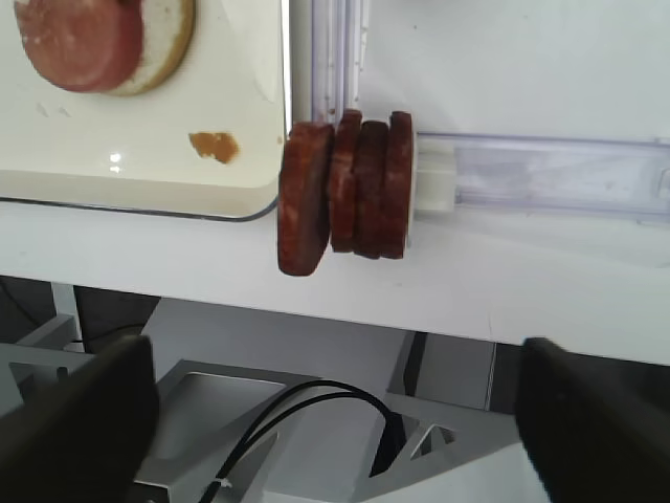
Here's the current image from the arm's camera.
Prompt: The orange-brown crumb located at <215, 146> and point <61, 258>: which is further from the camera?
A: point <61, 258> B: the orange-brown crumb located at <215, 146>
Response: A: point <61, 258>

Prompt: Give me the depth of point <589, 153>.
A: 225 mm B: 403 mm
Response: A: 225 mm

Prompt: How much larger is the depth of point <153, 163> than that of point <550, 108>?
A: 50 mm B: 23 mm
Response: A: 50 mm

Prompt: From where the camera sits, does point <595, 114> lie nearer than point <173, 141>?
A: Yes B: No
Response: A: Yes

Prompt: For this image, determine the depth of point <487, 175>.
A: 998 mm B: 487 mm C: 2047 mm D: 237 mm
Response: D: 237 mm

